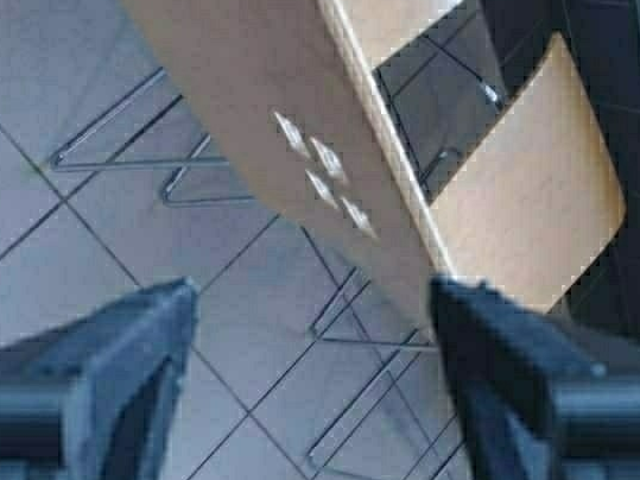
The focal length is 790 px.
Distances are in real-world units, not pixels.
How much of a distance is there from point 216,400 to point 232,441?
7.9cm

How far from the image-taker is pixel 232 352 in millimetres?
1317

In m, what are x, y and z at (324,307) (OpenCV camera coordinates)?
(0.008, 0.114, 1.345)

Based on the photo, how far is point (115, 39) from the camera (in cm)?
106.0

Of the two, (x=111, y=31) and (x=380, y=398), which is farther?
(x=380, y=398)

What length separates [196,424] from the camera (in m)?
1.315

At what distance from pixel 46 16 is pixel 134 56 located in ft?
0.415

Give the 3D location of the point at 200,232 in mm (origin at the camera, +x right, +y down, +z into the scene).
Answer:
(-185, -12, 1221)

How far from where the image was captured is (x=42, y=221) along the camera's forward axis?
1.066m

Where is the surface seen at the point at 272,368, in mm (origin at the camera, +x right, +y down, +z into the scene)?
(-82, 223, 1360)

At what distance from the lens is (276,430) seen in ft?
4.447

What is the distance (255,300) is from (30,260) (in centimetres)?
38.2

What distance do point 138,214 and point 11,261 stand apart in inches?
7.41

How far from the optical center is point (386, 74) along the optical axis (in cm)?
128.9

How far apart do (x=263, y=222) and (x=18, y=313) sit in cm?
40.1

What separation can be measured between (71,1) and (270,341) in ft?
2.062

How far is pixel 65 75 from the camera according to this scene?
1034 millimetres

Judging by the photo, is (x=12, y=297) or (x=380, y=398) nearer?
(x=12, y=297)

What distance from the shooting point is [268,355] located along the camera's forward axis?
1.355 metres

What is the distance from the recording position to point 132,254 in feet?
3.820
